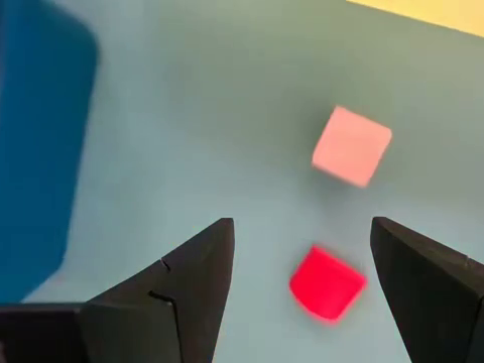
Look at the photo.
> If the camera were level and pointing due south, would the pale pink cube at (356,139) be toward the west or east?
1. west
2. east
1. west
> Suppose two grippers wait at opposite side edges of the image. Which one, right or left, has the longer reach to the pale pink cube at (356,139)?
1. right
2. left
2. left
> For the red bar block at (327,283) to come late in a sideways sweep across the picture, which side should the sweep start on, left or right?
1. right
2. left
2. left
